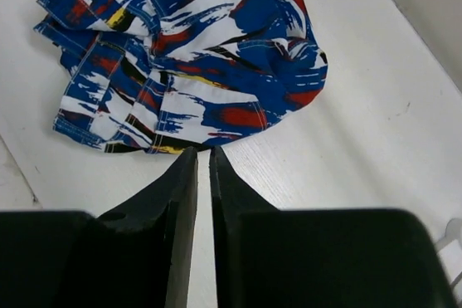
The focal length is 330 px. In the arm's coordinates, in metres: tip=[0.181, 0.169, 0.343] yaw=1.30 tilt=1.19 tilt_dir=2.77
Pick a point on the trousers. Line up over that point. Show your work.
Trousers: pixel (189, 42)
Spot straight below the gripper: (158, 195)
Gap right in the image ~ 0.029 m
Gap up in the image ~ 0.197 m
Image right, in the arm's axes = (cos(yaw), sin(yaw)) = (cos(1.30), sin(1.30)) = (0.267, 0.964)
Image up, in the arm's axes = (-sin(yaw), cos(yaw)) = (-0.964, 0.267)
Move = gap right * image right + gap up * image up = 0.029 * (0.267, 0.964) + 0.197 * (-0.964, 0.267) = (-0.182, 0.081) m
Goal = tip + move = (0.181, 0.169) + (-0.182, 0.081) = (-0.001, 0.250) m
Length of the move = sqrt((-0.182)**2 + 0.081**2) = 0.199 m
Lined up already (within 0.02 m)? 0.199 >= 0.02, so no
